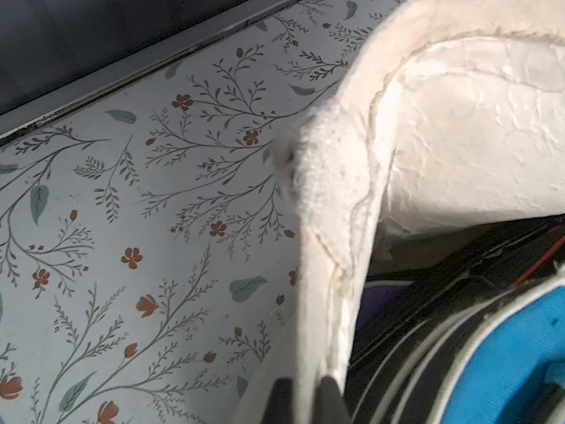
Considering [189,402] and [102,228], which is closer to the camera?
[189,402]

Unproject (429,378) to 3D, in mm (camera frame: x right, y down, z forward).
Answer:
(52, 53, 153)

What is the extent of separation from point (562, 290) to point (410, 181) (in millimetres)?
78

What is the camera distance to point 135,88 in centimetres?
41.5

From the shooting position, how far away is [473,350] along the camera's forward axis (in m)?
0.15

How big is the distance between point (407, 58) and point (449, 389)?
11.0 cm

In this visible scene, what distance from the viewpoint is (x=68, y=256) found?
0.37 metres

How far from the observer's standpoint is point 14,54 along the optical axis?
362mm

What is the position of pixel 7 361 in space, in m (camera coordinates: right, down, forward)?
(-0.207, 0.103, 0.346)

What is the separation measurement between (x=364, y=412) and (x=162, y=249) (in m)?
0.25

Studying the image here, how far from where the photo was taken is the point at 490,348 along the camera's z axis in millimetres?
156

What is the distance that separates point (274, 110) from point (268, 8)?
12.2cm

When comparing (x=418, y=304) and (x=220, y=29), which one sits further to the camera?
(x=220, y=29)

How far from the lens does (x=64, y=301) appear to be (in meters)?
0.36

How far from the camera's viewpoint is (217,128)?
411 millimetres

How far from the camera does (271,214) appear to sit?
393mm

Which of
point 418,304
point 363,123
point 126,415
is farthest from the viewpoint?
point 126,415

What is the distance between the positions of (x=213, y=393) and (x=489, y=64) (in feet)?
0.98

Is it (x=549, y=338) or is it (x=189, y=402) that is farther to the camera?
(x=189, y=402)

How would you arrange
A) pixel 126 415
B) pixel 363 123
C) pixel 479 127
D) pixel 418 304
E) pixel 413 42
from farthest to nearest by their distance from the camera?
pixel 126 415 > pixel 418 304 > pixel 479 127 > pixel 413 42 > pixel 363 123

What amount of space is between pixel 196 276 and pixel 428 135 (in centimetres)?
24.4

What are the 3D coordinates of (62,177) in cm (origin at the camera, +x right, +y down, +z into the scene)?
(-19.5, -3.1, 38.5)

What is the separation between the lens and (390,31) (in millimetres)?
134
